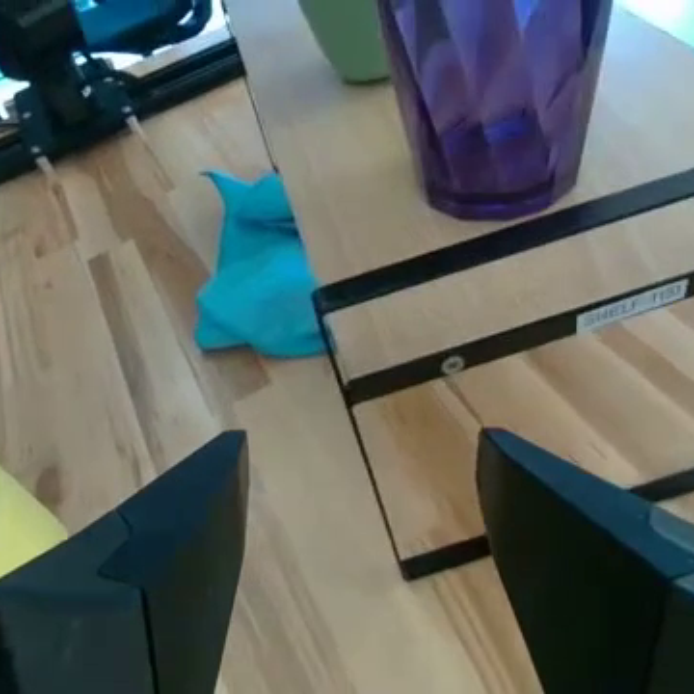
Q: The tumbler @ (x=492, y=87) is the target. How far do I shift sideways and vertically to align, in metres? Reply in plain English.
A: To point right at the tumbler @ (x=492, y=87), I need to shift 0.045 m to the right and 0.063 m up.
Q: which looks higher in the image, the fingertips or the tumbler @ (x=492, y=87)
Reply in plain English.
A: The tumbler @ (x=492, y=87) is higher in the image.
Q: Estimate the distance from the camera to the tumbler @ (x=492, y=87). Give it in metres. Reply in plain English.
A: From the viewpoint of this photo, the tumbler @ (x=492, y=87) is 0.192 m away.
